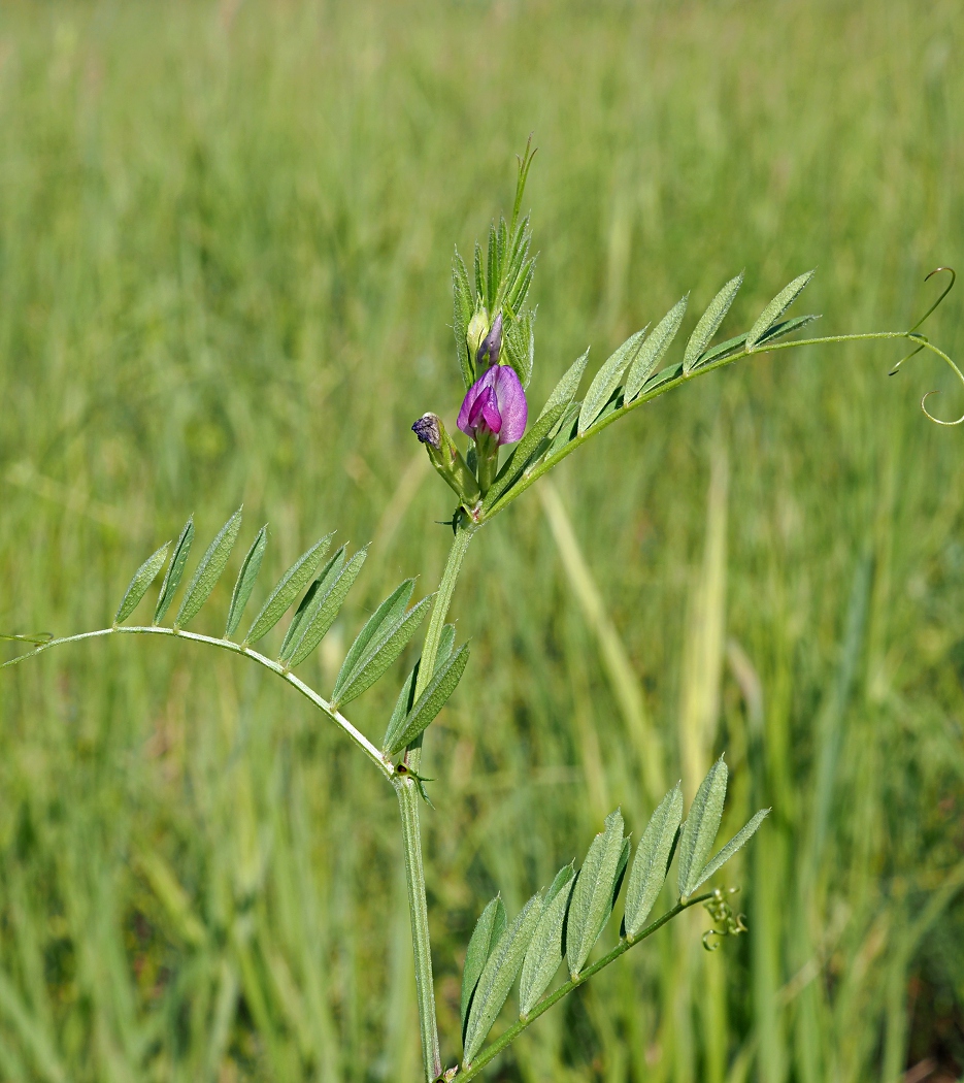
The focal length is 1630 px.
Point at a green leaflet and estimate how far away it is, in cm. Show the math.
Pixel: (499, 976)
Edge pixels: (463, 1062), (538, 891)
Apparent span = √((538 − 463)² + (1062 − 891)²) = 187 px
Real span ≈ 2.6 cm
Distance from the camera = focal length × real span ÷ apparent span = 1630 × 2.6 ÷ 187 = 22.7 cm
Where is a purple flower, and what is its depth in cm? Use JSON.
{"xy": [495, 406], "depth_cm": 21.1}
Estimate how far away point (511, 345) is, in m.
0.215
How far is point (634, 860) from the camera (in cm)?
23.8
